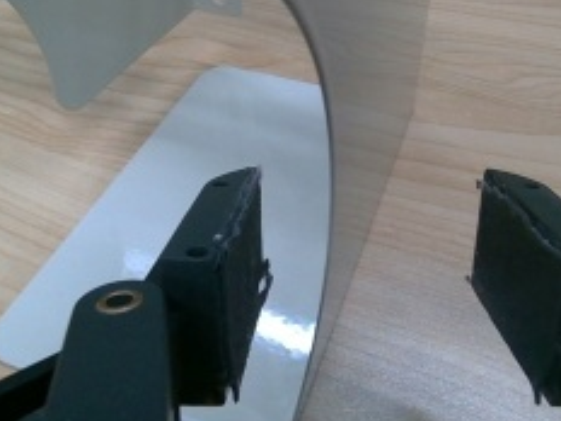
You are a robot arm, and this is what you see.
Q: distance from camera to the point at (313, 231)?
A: Approx. 16.3 centimeters.
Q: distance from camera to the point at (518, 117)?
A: Approx. 19.3 centimeters.
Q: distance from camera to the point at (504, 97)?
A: Approx. 20.1 centimeters.
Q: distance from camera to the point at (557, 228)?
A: Approx. 7.5 centimeters.
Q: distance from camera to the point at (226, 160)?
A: Approx. 18.6 centimeters.
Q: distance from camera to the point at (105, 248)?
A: Approx. 16.4 centimeters.
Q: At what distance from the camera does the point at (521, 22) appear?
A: Approx. 23.8 centimeters.
